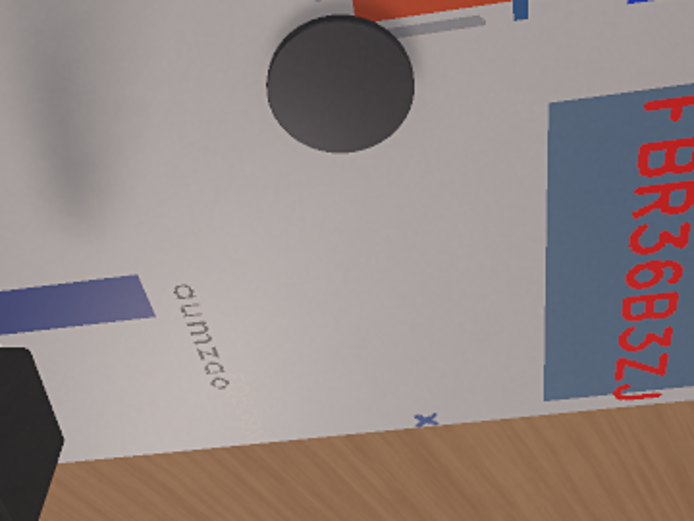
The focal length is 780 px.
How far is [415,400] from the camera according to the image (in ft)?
0.467

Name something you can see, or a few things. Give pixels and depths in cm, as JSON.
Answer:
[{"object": "coin", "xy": [340, 83], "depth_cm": 9.8}, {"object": "book", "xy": [222, 276], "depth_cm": 12.2}]

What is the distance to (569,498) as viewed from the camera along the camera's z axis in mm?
221

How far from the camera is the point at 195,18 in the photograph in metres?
0.094

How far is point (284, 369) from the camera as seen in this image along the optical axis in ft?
0.448

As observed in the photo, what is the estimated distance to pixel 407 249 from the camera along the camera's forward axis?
0.390ft

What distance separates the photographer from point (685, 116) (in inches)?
4.10

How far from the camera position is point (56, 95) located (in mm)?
101

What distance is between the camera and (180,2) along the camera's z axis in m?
0.093
